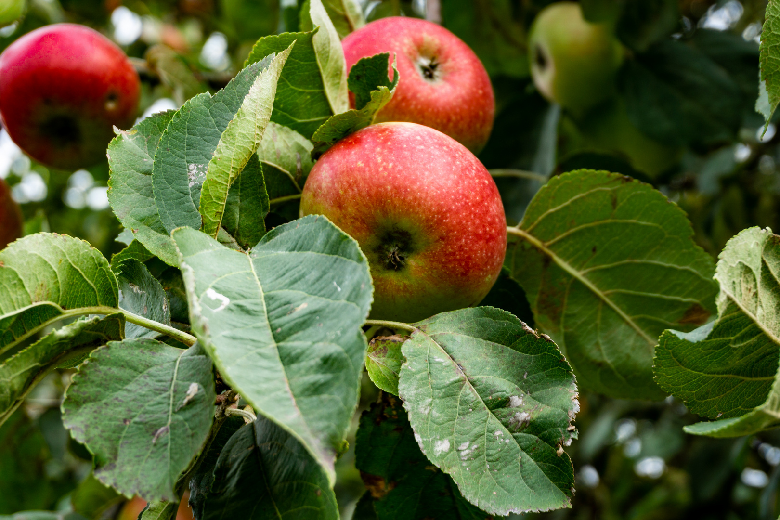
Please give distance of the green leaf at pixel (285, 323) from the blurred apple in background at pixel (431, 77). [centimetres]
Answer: 16.5 centimetres
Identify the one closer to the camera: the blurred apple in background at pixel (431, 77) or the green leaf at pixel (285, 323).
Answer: the green leaf
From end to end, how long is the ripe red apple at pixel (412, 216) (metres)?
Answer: 0.073 metres
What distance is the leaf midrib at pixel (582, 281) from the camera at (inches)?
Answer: 14.6 inches
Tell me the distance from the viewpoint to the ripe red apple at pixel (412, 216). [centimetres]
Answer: 28.9 centimetres
